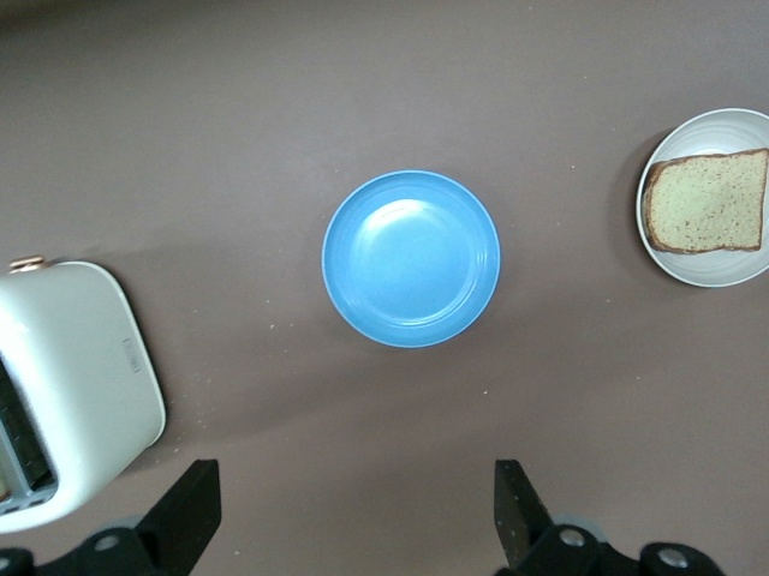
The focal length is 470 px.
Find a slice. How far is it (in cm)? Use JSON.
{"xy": [703, 201], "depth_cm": 52.2}
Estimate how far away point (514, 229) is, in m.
0.542
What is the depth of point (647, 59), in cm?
51.5
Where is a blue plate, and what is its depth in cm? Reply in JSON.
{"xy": [412, 243], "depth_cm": 53.1}
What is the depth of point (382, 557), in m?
0.605
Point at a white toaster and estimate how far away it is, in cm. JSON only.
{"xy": [81, 401], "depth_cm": 41.5}
